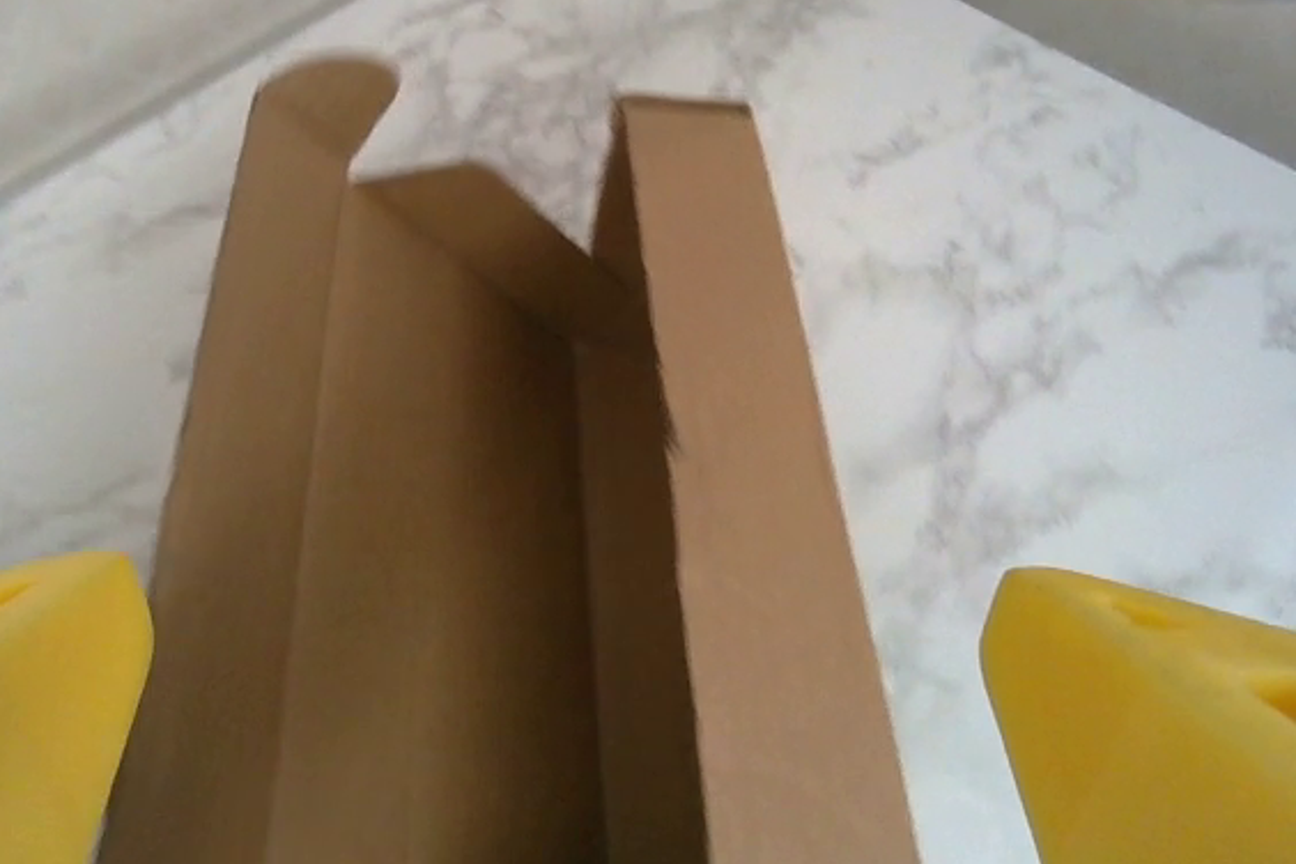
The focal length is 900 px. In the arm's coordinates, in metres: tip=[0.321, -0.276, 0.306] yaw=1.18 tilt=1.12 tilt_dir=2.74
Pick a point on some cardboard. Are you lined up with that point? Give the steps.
Cardboard: pixel (506, 600)
Spot straight below the gripper: (551, 841)
Error right in the image ≈ -0.021 m
Error up in the image ≈ 0.081 m
Image right, in the arm's axes = (cos(yaw), sin(yaw)) = (cos(1.18), sin(1.18)) = (0.381, 0.925)
Image up, in the arm's axes = (-sin(yaw), cos(yaw)) = (-0.925, 0.381)
Move = error right × image right + error up × image up = -0.021 × (0.381, 0.925) + 0.081 × (-0.925, 0.381) = (-0.083, 0.011) m
New position = tip + move = (0.321, -0.276) + (-0.083, 0.011) = (0.238, -0.265) m
Length of the move = √((-0.083)² + 0.011²) = 0.084 m
Lined up (within 0.02 m)? 0.084 ≥ 0.02, so no
